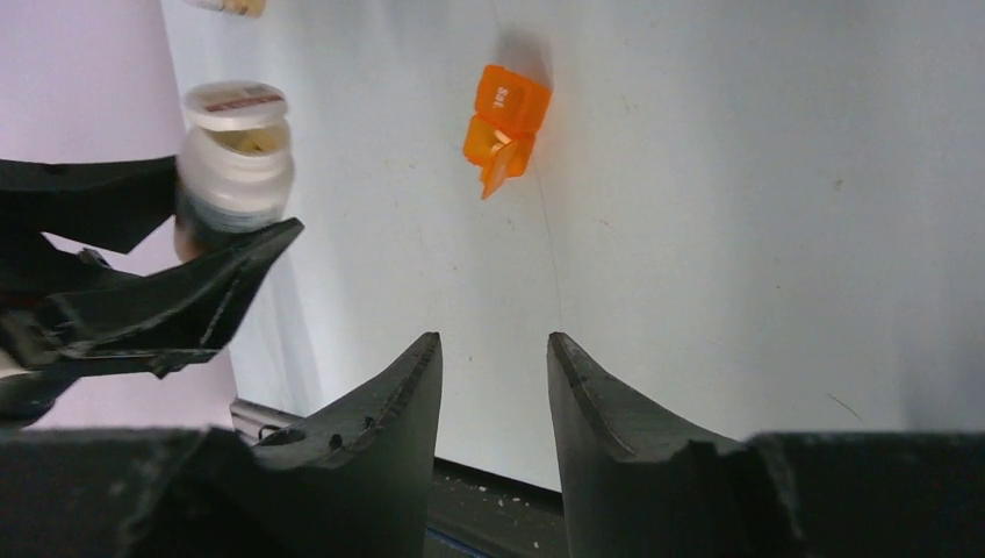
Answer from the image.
Do you know how far the fingertips are from the orange container seen at (511, 95) in mm? Just the number. Answer: 178
How far to the side of the end effector does the white pill bottle seen at (234, 154) lie in mm? Just the number. Count left as positive. Answer: +108
How much farther forward along the approach axis is the white pill bottle seen at (234, 154) than the fingertips in mm? Just the number. Answer: 89
